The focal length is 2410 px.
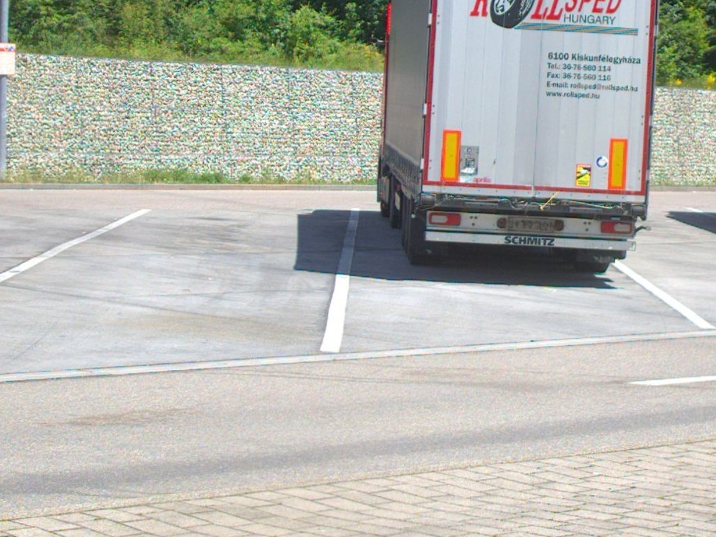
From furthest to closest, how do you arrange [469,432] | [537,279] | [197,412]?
[537,279]
[197,412]
[469,432]

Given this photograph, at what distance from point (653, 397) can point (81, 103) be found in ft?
117

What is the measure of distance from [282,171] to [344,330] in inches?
1299

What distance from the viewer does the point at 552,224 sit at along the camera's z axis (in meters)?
26.9

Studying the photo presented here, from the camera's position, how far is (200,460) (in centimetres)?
1182

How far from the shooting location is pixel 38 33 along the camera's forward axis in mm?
52088

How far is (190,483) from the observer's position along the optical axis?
11.0 metres

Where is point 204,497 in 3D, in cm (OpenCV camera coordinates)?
(-67, 100, 1059)

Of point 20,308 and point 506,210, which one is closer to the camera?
point 20,308

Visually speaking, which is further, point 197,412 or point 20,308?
point 20,308

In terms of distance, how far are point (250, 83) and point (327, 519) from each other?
1752 inches

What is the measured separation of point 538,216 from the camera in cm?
2691

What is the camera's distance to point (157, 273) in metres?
26.1

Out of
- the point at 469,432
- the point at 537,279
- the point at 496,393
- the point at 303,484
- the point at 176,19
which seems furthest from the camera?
the point at 176,19

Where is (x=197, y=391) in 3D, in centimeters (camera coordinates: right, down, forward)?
(-104, 79, 1565)

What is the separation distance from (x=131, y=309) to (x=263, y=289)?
9.97 ft

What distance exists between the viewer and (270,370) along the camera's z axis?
1761cm

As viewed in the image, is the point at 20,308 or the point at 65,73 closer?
the point at 20,308

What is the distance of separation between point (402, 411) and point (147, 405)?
1.57m

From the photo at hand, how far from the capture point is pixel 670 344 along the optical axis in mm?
20367

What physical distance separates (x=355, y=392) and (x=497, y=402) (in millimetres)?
1026

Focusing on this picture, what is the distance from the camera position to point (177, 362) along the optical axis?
1797 cm

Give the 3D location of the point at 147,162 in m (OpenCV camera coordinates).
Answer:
(-4.45, -2.22, 50.94)
